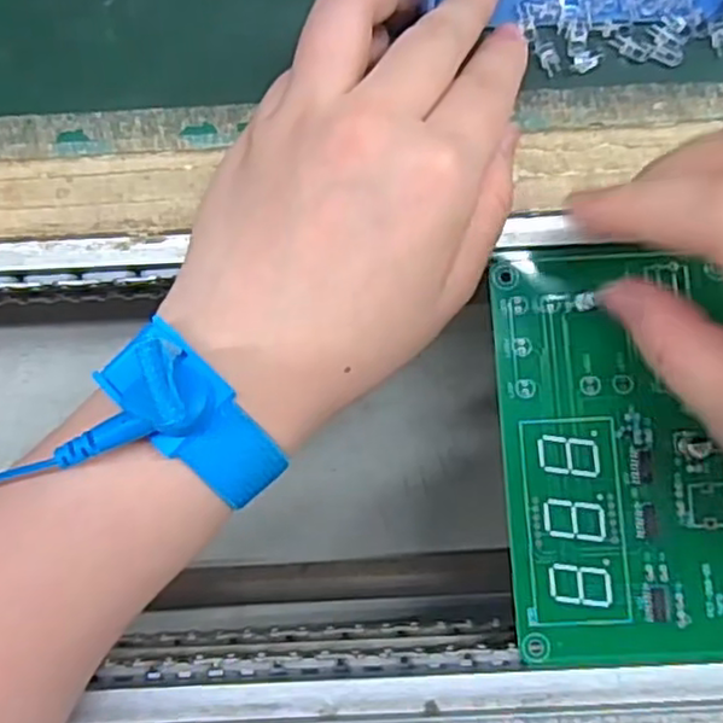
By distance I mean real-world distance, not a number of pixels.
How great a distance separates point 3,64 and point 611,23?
19.4 cm

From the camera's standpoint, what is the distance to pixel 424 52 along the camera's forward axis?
211 millimetres

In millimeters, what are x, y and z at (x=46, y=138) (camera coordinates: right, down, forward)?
(-99, -70, 231)

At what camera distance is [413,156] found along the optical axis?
194 millimetres

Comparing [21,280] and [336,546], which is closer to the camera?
[21,280]

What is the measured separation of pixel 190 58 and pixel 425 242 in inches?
4.09

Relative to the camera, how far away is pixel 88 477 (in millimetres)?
189

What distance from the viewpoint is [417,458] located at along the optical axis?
0.359 m

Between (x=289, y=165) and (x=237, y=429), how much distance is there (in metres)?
0.069

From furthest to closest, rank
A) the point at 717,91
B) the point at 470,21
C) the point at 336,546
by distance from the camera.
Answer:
the point at 336,546 → the point at 717,91 → the point at 470,21

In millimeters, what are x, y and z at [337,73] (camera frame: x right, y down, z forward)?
(-8, -78, 205)

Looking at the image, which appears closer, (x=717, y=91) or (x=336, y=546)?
(x=717, y=91)

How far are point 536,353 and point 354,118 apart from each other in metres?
0.102

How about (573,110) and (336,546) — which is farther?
(336,546)

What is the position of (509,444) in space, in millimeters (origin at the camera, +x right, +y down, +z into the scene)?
(44, 24, 255)

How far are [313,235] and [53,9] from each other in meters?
0.128

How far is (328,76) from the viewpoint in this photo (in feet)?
0.668

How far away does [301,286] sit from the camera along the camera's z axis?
0.199 metres

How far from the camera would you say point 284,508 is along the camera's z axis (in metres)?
0.358

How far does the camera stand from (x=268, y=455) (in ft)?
0.678

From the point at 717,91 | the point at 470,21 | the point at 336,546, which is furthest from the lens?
the point at 336,546

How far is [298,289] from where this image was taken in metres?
0.199

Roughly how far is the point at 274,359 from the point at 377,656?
4.21 inches
